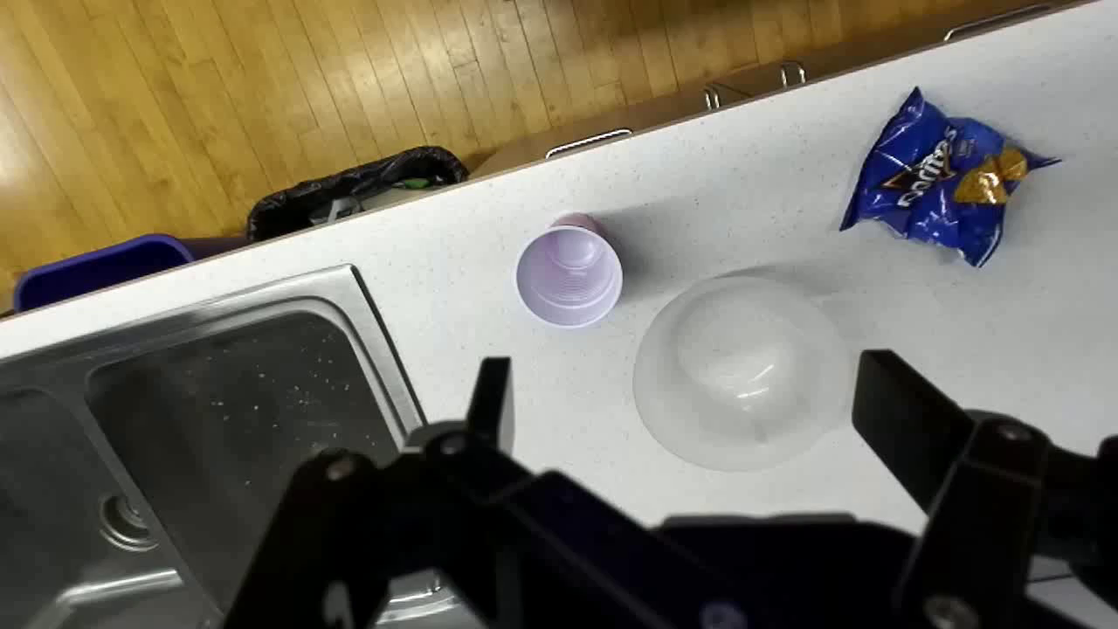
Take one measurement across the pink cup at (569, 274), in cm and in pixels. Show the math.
Physical size ≈ 9.2 cm
Opposite edges: (538, 236), (604, 316)
Apparent size = √((604 − 538)² + (316 − 236)²) = 104 px
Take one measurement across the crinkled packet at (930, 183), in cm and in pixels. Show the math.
Physical size ≈ 12.8 cm
Opposite edges: (869, 153), (1002, 220)
Apparent size = √((1002 − 869)² + (220 − 153)²) = 149 px
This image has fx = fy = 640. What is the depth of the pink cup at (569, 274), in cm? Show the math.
Distance = focal length × physical size / apparent size = 640 × 9.2 / 104 = 56.6 cm
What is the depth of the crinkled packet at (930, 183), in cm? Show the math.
Distance = focal length × physical size / apparent size = 640 × 12.8 / 149 = 55.0 cm
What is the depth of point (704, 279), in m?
0.654
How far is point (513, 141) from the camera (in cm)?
150.0
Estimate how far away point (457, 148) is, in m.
1.518
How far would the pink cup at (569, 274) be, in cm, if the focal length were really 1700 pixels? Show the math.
Distance = focal length × physical size / apparent size = 1700 × 9.2 / 104 = 150.4 cm
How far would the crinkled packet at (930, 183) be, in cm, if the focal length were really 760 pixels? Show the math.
Distance = focal length × physical size / apparent size = 760 × 12.8 / 149 = 65.3 cm
